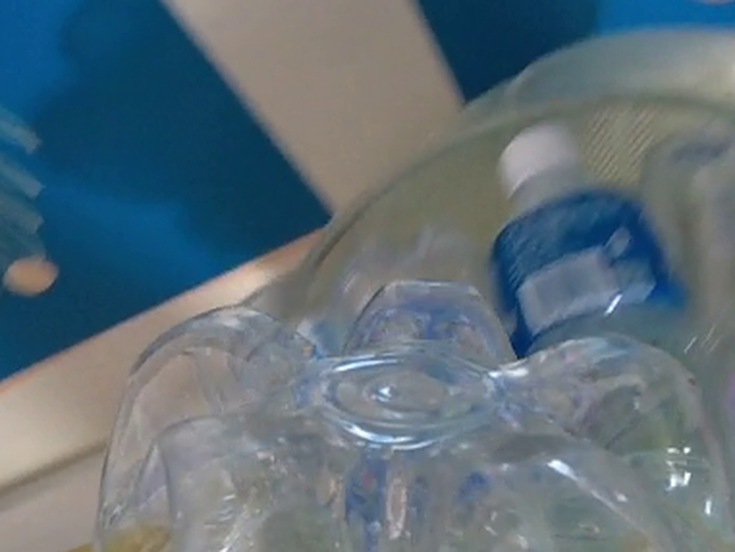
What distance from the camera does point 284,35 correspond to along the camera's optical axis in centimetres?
47.0

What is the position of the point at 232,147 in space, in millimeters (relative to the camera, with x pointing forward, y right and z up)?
(528, -92, 88)

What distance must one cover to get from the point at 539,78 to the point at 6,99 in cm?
32.3

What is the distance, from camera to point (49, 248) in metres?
0.570

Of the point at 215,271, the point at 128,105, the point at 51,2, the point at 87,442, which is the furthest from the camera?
the point at 87,442

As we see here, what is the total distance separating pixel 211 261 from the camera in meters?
0.610

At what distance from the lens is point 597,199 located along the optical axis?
264mm

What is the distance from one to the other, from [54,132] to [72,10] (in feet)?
0.291

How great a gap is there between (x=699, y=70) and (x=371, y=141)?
0.268 m

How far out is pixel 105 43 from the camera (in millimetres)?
455

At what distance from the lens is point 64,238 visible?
1.857 ft

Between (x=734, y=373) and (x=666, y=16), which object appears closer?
(x=734, y=373)

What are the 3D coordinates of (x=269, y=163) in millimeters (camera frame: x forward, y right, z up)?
(544, -69, 79)

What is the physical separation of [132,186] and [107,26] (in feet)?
0.409

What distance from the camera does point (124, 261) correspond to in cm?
59.4

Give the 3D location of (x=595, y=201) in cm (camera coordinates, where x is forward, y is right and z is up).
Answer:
(26.4, 8.0, 2.6)

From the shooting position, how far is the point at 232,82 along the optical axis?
48.9 centimetres

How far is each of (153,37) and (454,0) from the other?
0.600 feet

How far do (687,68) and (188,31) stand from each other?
0.285 metres

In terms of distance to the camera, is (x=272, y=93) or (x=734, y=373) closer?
(x=734, y=373)

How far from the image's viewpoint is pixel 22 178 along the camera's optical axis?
0.519 m

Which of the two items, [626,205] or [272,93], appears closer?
[626,205]

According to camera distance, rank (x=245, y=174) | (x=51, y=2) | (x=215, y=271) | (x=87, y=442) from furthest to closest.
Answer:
(x=87, y=442), (x=215, y=271), (x=245, y=174), (x=51, y=2)
